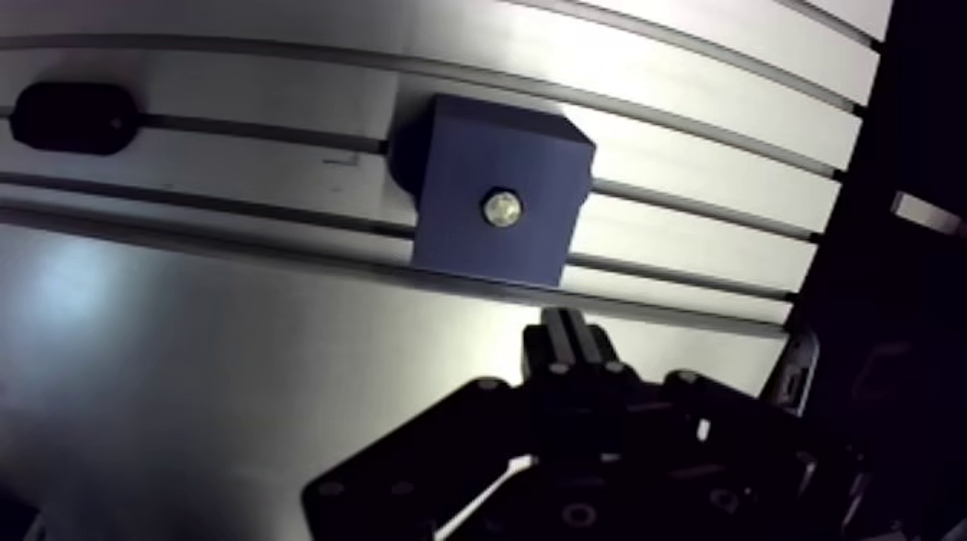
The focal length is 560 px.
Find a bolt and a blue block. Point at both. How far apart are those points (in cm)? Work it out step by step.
Bolt: at (501, 203), depth ≈ 25.0 cm
Blue block: at (498, 147), depth ≈ 24.1 cm
Offset across the image ≈ 2.4 cm
Depth offset = 25.0 - 24.1 = 0.9 cm
Distance = √(offset across the image² + depth offset²) = √(2.4² + 0.9²) = 2.6 cm
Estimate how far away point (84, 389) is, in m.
0.376
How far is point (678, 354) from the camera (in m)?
0.369
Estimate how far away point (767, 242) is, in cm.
34.2
